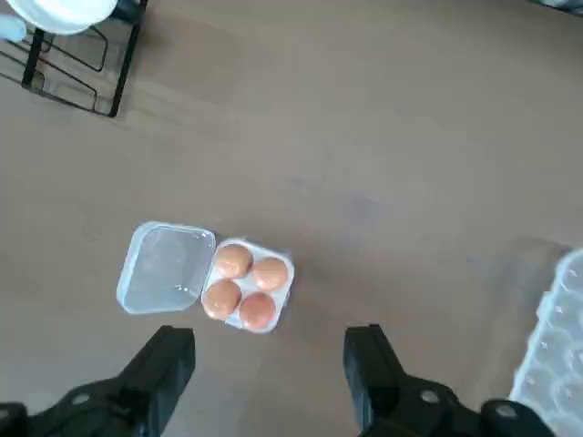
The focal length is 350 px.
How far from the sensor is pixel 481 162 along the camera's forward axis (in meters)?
0.437

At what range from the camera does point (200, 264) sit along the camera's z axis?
441mm

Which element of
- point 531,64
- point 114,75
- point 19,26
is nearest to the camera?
point 19,26

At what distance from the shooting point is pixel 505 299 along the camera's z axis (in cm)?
44.5

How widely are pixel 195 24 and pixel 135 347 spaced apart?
0.445 meters

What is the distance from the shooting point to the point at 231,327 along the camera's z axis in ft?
1.561

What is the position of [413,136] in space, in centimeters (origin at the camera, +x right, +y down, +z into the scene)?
(14.9, -10.8, 44.2)

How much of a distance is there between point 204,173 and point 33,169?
0.806ft

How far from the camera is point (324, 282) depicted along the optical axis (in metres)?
0.462

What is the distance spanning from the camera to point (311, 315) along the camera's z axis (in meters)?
0.466

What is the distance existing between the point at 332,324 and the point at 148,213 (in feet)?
0.947

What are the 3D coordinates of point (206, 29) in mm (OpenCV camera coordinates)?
(-114, -251, 455)

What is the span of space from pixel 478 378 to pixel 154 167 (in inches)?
20.06

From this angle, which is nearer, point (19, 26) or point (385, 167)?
point (19, 26)

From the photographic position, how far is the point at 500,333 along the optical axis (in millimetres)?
447

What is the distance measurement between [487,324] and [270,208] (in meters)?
0.317

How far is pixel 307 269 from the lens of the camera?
46.3 centimetres

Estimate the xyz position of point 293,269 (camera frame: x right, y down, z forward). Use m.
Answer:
(-0.001, 0.058, 0.432)

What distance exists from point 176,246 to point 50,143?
0.247m

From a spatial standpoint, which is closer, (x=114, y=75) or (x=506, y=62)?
(x=506, y=62)

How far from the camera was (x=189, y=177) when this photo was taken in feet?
1.539

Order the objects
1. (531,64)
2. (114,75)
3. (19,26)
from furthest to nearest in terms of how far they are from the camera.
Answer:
1. (114,75)
2. (531,64)
3. (19,26)

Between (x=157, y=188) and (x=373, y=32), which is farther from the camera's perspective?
(x=157, y=188)
